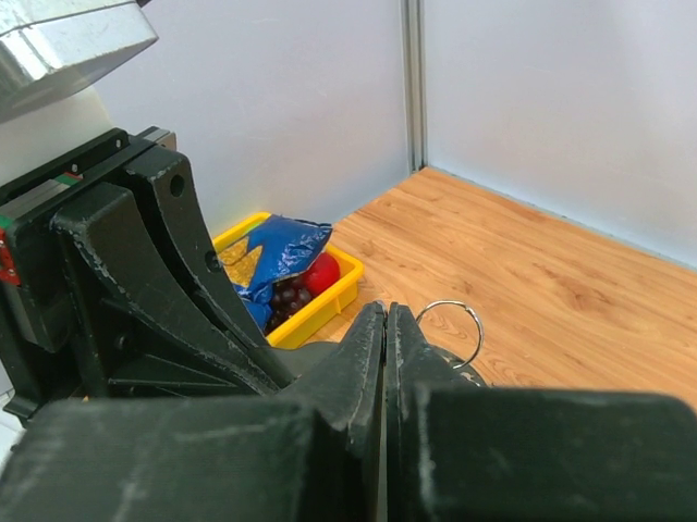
Of point x=487, y=146 and point x=386, y=375, the one farther from the camera is point x=487, y=146.
Point x=367, y=399 is at a depth of 76 millimetres.
The camera is separated from point x=228, y=388 by 175 millimetres.
Point x=464, y=51 appears at a camera distance of 796 millimetres.
The distance between the lens and point x=228, y=255 is 671 millimetres.
Point x=261, y=133 sits 751 millimetres from the camera.
As the crow flies, point x=261, y=133 to point x=386, y=375 is 712 millimetres.
